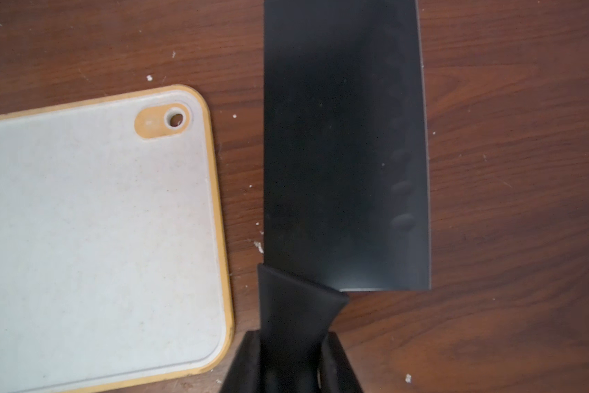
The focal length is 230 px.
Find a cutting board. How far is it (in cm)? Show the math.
Location: (86, 292)
Endpoints: (54, 106), (91, 392)
Size in the image = √((91 − 54)² + (392 − 106)²) = 288 px
True size ≈ 20.9 cm
Depth = focal length × true size / size in the image = 230 × 20.9 / 288 = 16.7 cm
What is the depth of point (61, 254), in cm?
17.7
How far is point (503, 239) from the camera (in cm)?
17.7
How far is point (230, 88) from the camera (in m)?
0.199
